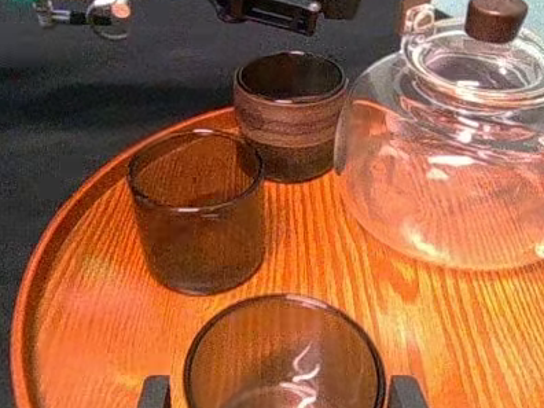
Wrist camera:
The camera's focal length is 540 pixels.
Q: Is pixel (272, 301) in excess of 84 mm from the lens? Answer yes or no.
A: yes
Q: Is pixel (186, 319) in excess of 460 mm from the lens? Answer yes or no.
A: no
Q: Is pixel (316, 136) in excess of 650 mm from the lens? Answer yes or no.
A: no
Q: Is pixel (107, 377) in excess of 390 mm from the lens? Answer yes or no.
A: no
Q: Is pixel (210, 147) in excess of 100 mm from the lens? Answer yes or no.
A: yes
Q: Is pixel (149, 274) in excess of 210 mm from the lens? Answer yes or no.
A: yes
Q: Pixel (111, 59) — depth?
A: 498 mm
